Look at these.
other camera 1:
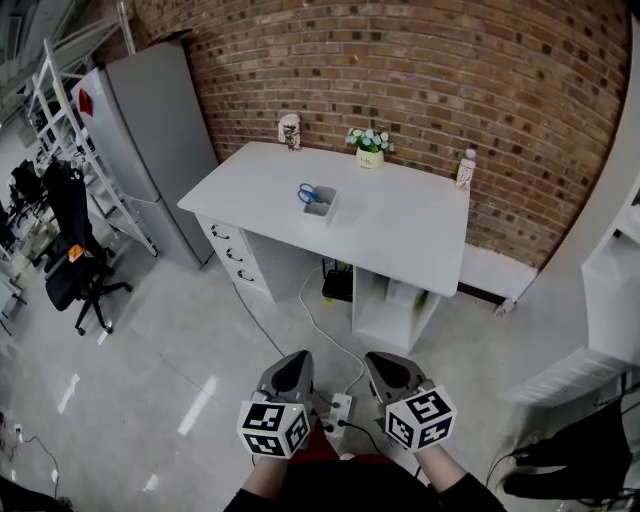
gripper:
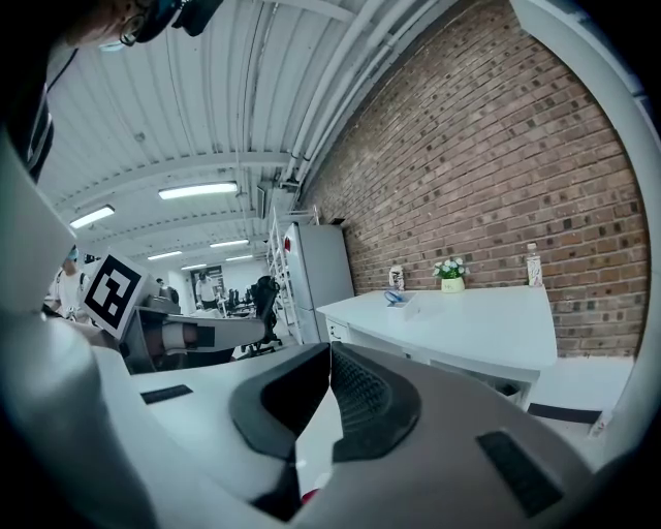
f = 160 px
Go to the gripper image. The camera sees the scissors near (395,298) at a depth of 0.62 metres.
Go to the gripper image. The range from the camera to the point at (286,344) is 2.23 metres.
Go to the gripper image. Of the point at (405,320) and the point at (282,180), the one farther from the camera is the point at (282,180).
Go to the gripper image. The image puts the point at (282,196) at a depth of 2.64 metres.
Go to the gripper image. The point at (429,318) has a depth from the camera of 0.51 metres.
